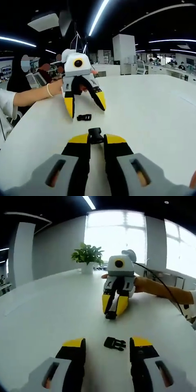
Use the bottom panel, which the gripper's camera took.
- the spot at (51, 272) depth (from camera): 2.6 metres
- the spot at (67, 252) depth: 2.3 metres
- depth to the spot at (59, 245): 2.3 metres
